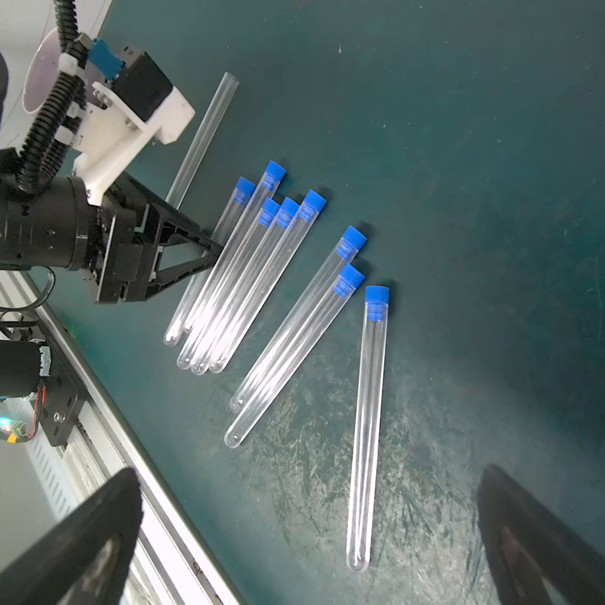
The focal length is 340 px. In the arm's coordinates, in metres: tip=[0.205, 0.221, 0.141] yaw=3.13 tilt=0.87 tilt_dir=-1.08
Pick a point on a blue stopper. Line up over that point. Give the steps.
Blue stopper: pixel (288, 210)
Where the gripper would land: (412, 440)
Error right in the image ≈ -0.084 m
Error up in the image ≈ 0.158 m
Image right, in the arm's axes = (cos(yaw), sin(yaw)) = (cos(3.13), sin(3.13)) = (-1.000, 0.012)
Image up, in the arm's axes = (-sin(yaw), cos(yaw)) = (-0.012, -1.000)
Move = error right * image right + error up * image up = -0.084 * (-1.000, 0.012) + 0.158 * (-0.012, -1.000) = (0.082, -0.159) m
Target = tip + move = (0.205, 0.221) + (0.082, -0.159) = (0.287, 0.062) m
Distance to move = sqrt(0.082^2 + (-0.159)^2) = 0.179 m
Already lined up (within 0.02 m)? 0.179 >= 0.02, so no
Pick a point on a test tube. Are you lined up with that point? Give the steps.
Test tube: pixel (378, 295)
Where the gripper would land: (412, 440)
Error right in the image ≈ -0.012 m
Error up in the image ≈ 0.083 m
Image right, in the arm's axes = (cos(yaw), sin(yaw)) = (cos(3.13), sin(3.13)) = (-1.000, 0.012)
Image up, in the arm's axes = (-sin(yaw), cos(yaw)) = (-0.012, -1.000)
Move = error right * image right + error up * image up = -0.012 * (-1.000, 0.012) + 0.083 * (-0.012, -1.000) = (0.011, -0.083) m
Target = tip + move = (0.205, 0.221) + (0.011, -0.083) = (0.216, 0.138) m
Distance to move = sqrt(0.011^2 + (-0.083)^2) = 0.084 m
Lined up (within 0.02 m)? 0.084 >= 0.02, so no
